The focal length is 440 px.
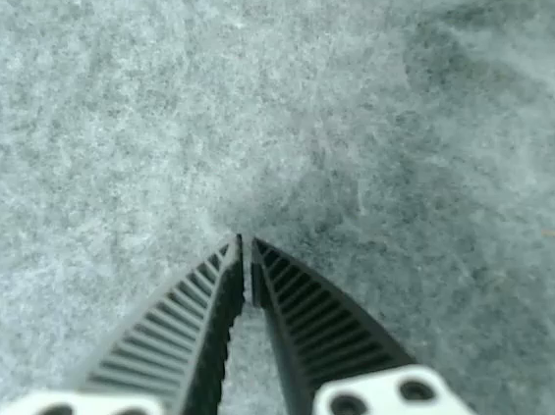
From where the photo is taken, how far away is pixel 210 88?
14.5 cm

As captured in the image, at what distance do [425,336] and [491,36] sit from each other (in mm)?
98

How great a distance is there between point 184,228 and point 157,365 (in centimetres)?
5.7

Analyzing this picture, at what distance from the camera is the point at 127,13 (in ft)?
0.468

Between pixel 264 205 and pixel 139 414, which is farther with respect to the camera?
pixel 264 205

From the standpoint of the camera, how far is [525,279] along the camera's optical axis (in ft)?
0.445

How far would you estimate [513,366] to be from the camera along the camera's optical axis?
134 millimetres

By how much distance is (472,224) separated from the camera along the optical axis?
0.453ft

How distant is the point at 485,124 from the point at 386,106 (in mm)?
32

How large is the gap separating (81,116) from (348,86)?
0.088 m

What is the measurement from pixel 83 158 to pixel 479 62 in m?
0.132

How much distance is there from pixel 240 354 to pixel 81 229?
6.5cm

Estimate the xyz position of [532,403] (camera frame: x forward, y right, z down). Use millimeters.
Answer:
(133, 77, 59)

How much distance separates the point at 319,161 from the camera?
0.142 meters

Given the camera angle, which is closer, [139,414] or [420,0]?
[139,414]

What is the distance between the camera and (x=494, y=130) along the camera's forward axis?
140 millimetres

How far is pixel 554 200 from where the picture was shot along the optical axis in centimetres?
13.7

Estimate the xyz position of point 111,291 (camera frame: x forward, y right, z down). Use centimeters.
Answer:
(14.2, -5.2, 2.7)

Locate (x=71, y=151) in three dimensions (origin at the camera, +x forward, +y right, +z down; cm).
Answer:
(14.6, -6.7, -1.8)

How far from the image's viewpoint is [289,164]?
14.3 cm

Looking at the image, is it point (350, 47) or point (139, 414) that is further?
point (350, 47)
